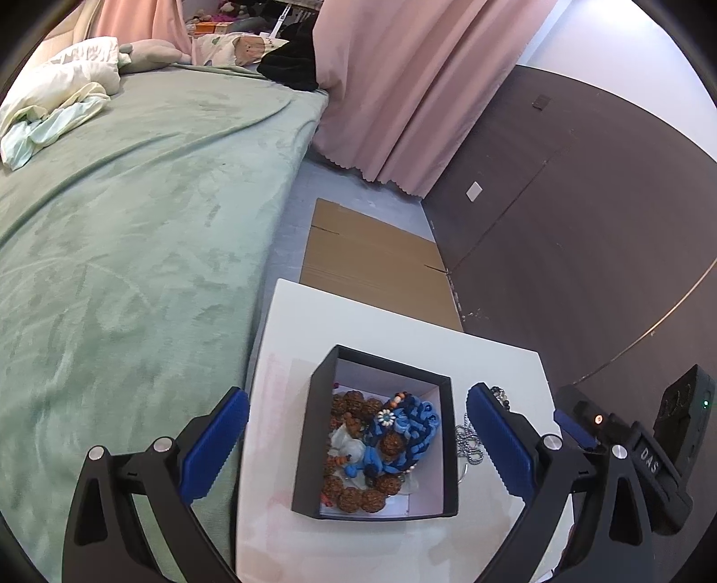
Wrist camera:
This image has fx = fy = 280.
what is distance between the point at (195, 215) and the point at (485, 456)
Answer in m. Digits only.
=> 0.442
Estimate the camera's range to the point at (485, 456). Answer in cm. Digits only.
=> 25.3
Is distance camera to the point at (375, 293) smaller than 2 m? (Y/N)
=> Y
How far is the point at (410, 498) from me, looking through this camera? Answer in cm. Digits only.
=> 19.1
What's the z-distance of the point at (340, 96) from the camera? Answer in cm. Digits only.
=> 111.8
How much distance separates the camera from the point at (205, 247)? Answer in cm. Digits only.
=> 26.1
